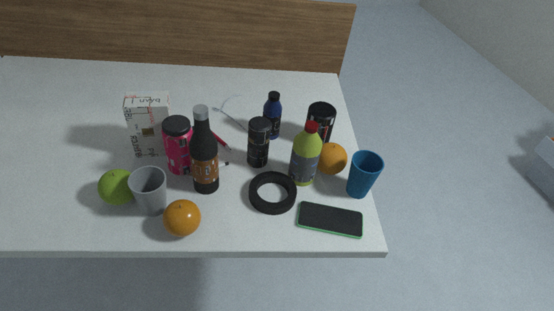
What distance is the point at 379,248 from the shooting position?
2.519ft

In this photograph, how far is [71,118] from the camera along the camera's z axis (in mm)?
959

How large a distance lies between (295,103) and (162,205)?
1.722 feet

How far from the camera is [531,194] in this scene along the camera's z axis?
81.33 inches

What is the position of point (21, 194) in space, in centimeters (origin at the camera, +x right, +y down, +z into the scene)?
(-56.2, 8.6, 77.9)

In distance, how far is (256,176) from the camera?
2.773ft

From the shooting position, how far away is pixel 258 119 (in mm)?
823

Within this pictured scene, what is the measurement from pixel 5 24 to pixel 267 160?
899mm

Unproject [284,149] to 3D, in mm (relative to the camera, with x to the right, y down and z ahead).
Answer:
(21, -18, 954)

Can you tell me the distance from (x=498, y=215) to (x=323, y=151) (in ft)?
5.166

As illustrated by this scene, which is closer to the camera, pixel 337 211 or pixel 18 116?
pixel 337 211

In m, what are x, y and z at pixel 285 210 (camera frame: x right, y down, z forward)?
(0.020, 0.126, 0.805)

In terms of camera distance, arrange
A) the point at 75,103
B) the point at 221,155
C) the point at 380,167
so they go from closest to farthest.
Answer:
1. the point at 380,167
2. the point at 221,155
3. the point at 75,103

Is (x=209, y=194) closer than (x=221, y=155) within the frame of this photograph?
Yes

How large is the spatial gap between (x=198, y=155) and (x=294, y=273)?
104.2 centimetres

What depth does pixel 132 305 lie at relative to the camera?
4.707ft

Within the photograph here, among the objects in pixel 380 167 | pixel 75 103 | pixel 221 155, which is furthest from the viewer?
pixel 75 103

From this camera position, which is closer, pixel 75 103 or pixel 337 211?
pixel 337 211

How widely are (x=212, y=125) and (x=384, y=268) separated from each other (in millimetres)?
1129

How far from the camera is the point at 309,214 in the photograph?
31.61 inches

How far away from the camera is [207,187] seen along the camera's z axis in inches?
31.78

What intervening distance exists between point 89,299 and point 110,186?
3.169 feet

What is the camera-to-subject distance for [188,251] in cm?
72.4
